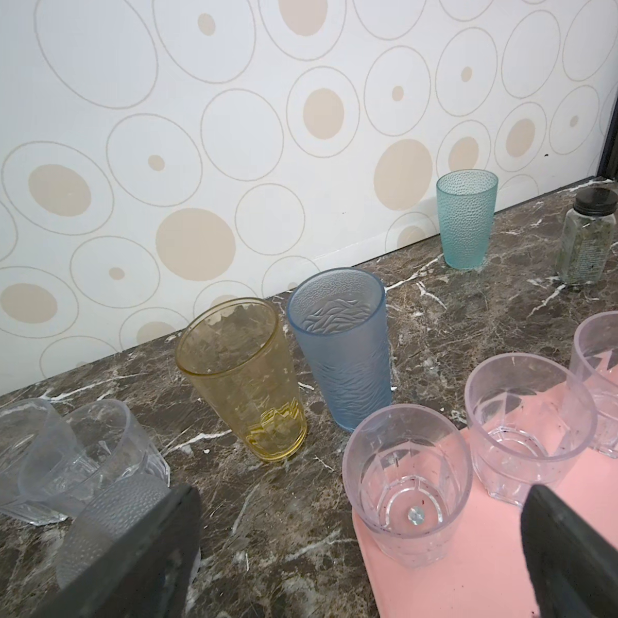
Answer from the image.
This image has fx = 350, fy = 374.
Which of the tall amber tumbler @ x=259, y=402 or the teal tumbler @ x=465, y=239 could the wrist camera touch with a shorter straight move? the tall amber tumbler
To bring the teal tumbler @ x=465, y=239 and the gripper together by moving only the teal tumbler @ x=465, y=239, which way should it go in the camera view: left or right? left
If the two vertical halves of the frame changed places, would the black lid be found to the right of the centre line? no
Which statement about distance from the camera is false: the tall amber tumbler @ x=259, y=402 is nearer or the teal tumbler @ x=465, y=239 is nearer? the teal tumbler is nearer
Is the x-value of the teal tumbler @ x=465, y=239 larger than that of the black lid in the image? no
